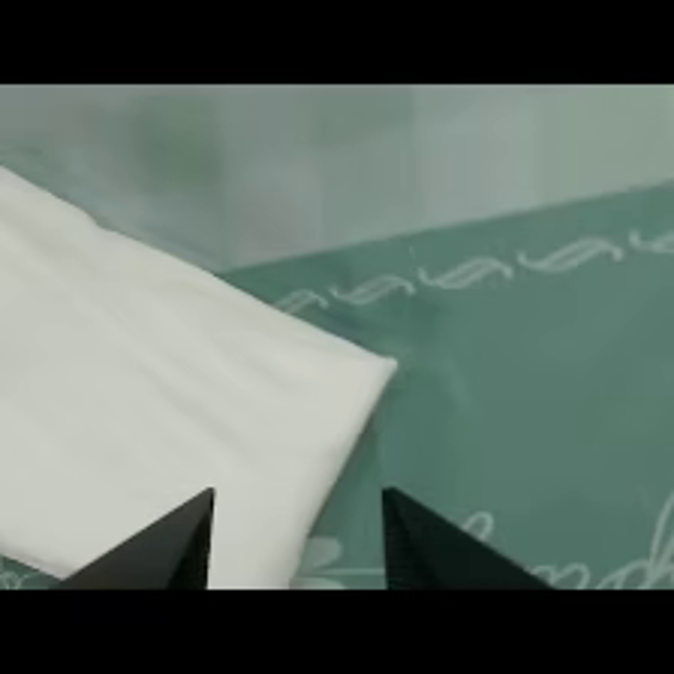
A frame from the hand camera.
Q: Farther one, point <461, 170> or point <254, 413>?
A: Point <254, 413> is deeper.
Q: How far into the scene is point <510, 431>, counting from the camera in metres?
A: About 0.256 m.
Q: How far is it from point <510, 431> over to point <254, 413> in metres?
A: 0.105 m or so.
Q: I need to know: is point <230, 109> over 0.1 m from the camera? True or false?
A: True
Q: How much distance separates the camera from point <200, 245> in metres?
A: Estimated at 0.303 m.
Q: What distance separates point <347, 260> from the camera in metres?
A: Approximately 0.277 m.
